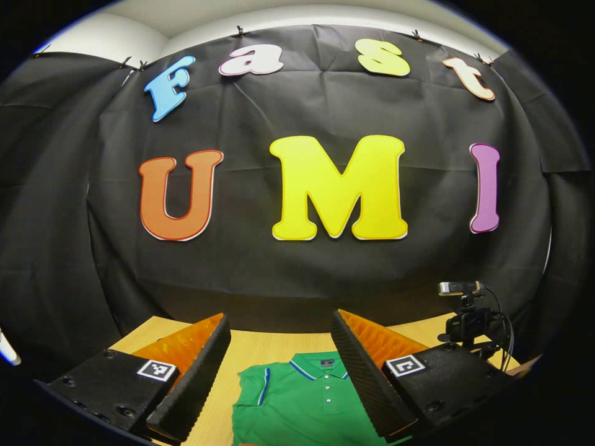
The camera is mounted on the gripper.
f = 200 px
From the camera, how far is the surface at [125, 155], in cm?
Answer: 46.5
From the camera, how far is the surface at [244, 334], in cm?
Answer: 48.9
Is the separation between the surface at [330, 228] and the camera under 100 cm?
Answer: yes
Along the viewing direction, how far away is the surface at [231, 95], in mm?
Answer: 432
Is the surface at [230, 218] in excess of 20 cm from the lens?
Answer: yes
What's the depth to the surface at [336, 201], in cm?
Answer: 46.0
